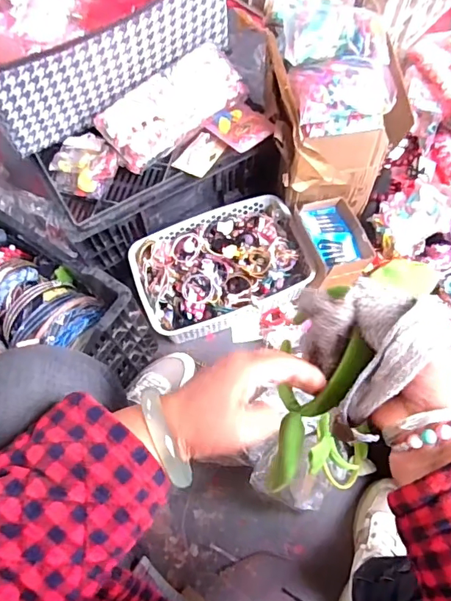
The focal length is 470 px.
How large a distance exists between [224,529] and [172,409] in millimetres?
512

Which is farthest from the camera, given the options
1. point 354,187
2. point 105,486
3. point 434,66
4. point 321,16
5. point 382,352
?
point 434,66

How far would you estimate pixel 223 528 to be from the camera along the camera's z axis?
2.418 feet

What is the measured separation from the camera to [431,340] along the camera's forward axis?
0.323 metres

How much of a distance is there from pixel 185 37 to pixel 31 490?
29.01 inches

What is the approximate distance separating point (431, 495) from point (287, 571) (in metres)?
0.530

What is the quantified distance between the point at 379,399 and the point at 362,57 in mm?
565

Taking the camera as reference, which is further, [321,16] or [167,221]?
[167,221]

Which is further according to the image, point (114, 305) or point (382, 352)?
point (114, 305)

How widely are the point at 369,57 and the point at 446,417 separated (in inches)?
23.12

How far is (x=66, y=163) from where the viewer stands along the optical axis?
769mm

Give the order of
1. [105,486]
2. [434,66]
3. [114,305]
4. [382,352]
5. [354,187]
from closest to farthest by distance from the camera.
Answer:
[105,486], [382,352], [114,305], [354,187], [434,66]

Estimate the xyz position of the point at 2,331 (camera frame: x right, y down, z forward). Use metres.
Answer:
(-0.348, 0.051, 0.732)

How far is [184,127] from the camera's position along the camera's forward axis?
765mm

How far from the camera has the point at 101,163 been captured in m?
0.767

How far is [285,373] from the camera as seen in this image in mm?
347

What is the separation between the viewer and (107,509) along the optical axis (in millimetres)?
284

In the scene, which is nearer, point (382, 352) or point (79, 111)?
point (382, 352)

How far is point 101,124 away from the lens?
749 millimetres

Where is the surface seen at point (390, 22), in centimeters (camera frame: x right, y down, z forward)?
(32.9, -54.7, 101.4)

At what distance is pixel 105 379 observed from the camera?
41.6 cm

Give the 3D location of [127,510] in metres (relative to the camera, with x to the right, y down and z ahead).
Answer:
(-0.063, 0.135, 0.290)

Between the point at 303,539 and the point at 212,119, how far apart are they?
70.3 cm
